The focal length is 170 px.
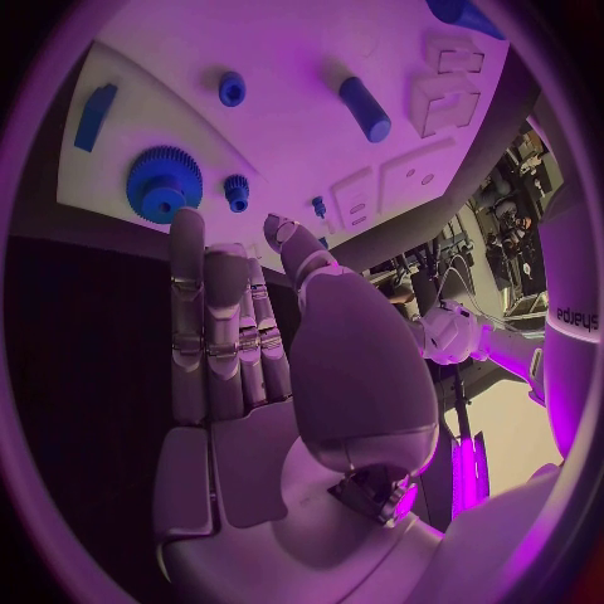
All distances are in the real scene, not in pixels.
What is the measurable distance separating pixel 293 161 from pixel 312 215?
0.310 ft

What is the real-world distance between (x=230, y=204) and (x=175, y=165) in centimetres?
5.2

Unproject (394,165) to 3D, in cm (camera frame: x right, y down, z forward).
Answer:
(11.4, -12.8, 15.5)

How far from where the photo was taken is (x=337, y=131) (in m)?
0.11

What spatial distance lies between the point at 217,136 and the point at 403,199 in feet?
0.90

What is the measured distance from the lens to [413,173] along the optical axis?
6.60 inches

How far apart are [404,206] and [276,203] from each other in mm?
240

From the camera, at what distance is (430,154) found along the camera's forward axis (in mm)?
139

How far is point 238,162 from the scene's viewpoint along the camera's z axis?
0.12m

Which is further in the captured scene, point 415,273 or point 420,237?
point 415,273

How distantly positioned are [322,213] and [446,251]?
55.43 inches

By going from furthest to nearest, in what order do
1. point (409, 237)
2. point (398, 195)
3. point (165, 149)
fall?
point (409, 237), point (398, 195), point (165, 149)

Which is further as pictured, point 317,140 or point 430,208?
point 430,208

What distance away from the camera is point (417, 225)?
1.214 ft

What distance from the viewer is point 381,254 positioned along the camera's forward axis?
531 millimetres

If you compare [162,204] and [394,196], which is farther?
[394,196]

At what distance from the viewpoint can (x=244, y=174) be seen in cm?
12.8

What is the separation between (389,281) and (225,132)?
1.71 m

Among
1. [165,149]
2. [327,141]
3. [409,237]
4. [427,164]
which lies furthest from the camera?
[409,237]

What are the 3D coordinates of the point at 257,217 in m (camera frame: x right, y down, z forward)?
(-0.047, -0.079, 0.186)

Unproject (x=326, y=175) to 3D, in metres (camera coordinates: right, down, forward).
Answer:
(0.031, -0.107, 0.160)

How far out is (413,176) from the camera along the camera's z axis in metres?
0.18

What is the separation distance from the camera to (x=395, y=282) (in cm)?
141.8
